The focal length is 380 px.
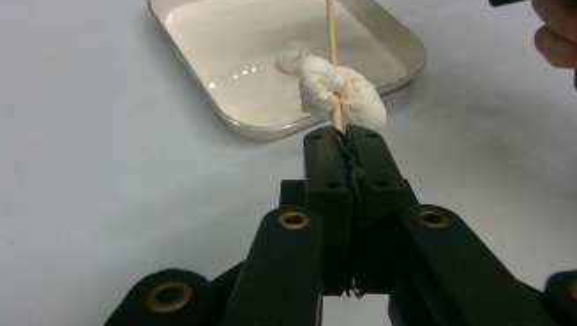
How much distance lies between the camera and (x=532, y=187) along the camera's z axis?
220mm

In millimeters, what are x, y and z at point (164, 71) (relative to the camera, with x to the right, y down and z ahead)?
(-77, -58, 241)

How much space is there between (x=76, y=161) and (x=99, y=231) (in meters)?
0.04

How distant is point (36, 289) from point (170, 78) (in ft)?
0.43

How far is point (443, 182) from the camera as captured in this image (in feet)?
0.71

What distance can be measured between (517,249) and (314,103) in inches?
6.48

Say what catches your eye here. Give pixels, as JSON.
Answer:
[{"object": "thin wooden skewer", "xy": [332, 32]}]

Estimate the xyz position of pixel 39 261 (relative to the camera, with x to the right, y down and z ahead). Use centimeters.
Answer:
(-10.6, 4.2, 16.9)

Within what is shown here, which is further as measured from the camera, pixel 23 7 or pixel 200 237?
pixel 23 7

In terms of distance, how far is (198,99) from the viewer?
23.0 cm

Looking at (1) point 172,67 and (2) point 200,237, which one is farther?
(1) point 172,67

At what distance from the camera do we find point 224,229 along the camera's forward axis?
0.609ft

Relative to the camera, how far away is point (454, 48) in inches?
11.34

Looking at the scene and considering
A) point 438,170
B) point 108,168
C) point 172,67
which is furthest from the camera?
point 172,67

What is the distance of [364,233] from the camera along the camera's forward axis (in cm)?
7.7

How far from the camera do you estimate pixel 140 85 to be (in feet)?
0.76

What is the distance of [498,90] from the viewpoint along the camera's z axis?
265 mm

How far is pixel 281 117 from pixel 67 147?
4.52 inches
